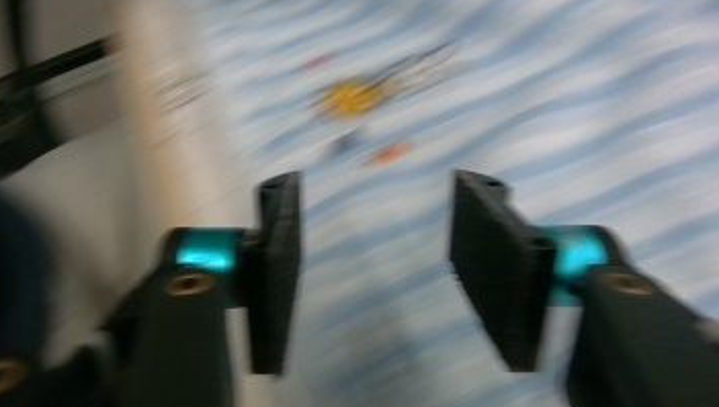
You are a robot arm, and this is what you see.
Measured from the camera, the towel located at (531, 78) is 17.8 cm away.
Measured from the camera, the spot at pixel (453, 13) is 20.5 cm away.
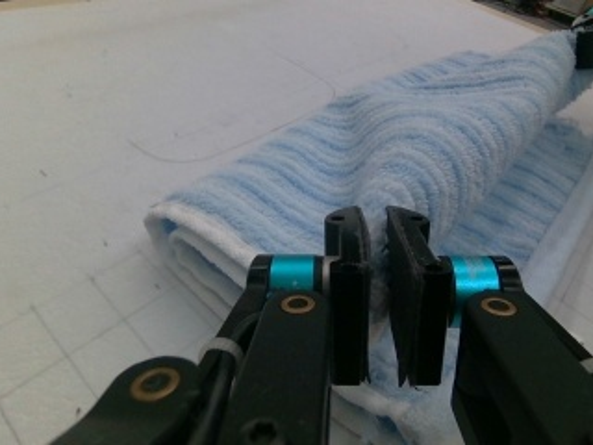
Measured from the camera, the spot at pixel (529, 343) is 5.7 cm away.
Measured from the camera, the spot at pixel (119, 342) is 14.3 cm away.
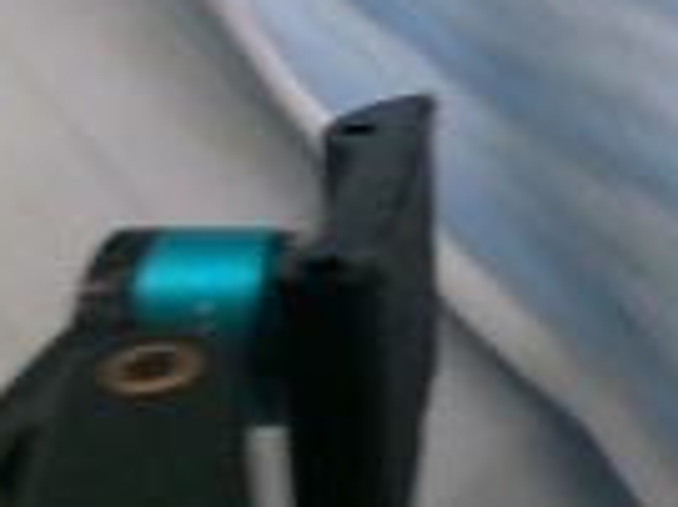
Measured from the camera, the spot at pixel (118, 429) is 6.7 cm away.
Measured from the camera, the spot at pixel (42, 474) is 6.5 cm away.
